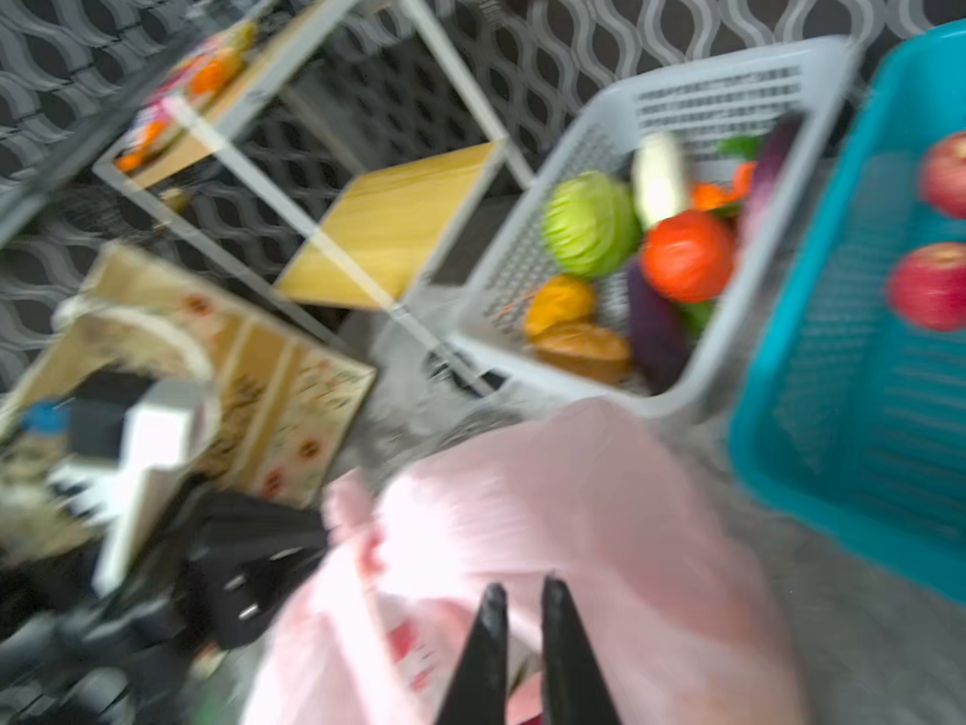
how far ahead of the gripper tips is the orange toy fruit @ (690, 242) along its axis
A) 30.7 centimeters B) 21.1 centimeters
A)
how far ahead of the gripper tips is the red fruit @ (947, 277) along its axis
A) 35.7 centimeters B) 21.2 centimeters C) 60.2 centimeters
B)
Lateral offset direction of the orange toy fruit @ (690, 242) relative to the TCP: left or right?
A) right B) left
A)
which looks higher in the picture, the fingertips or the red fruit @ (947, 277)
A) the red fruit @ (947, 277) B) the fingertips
A)
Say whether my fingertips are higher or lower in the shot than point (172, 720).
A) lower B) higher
B)
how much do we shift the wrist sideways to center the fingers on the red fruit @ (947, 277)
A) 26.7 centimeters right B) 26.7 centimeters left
A)
